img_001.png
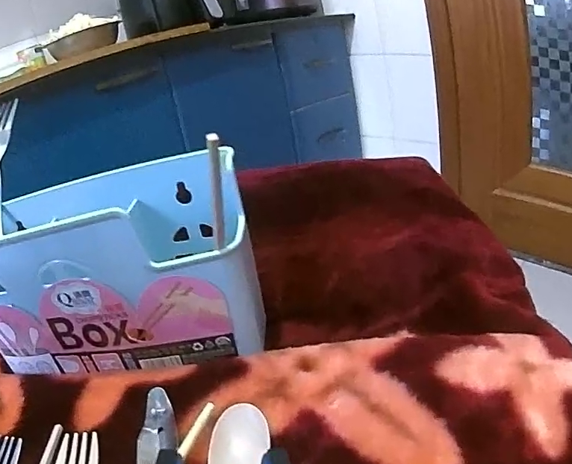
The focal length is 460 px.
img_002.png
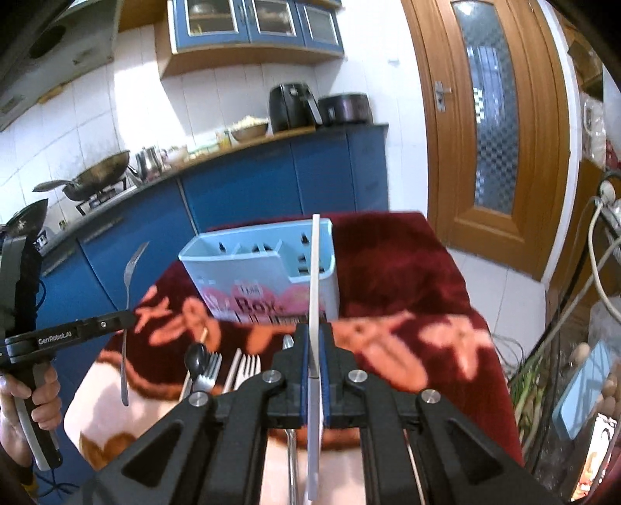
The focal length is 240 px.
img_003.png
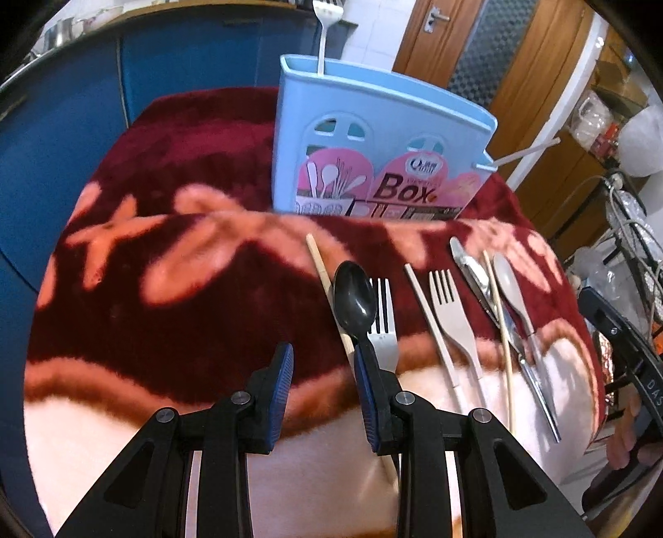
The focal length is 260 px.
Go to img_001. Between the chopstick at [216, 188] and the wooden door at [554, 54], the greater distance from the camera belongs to the wooden door.
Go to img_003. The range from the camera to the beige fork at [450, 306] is 16.0 cm.
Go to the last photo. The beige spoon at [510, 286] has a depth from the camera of 18.2 cm.
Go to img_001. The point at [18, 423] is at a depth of 21.8 cm.
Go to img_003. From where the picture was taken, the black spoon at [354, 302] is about 13.3 cm away.
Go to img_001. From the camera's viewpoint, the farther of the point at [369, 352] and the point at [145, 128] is the point at [145, 128].
